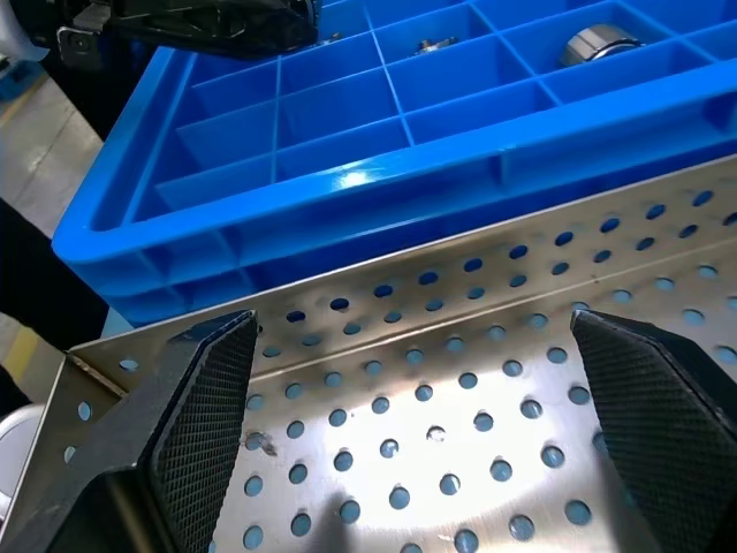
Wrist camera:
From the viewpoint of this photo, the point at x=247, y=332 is 9.7 cm away.
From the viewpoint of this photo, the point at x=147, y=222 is 14.8 cm away.
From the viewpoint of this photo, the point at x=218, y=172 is 19.7 cm away.
